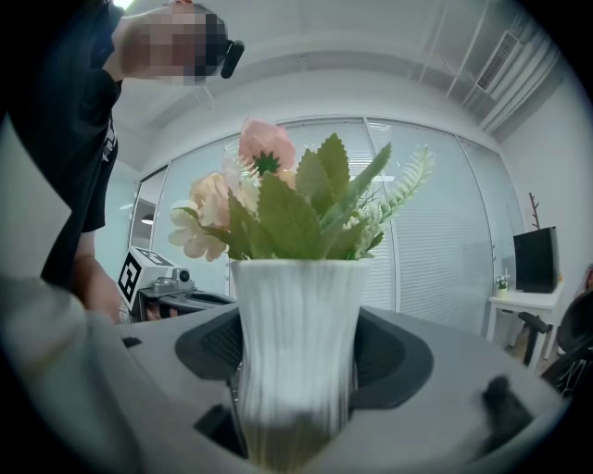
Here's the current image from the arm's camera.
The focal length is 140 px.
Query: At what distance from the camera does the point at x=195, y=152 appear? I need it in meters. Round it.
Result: 1.17
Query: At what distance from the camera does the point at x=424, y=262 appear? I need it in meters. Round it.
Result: 0.71
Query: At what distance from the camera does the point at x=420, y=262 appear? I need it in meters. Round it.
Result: 0.72
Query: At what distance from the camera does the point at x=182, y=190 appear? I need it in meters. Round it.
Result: 1.10
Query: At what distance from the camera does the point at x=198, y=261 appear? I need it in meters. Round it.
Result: 0.93
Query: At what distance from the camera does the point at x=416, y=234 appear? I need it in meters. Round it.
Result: 0.75
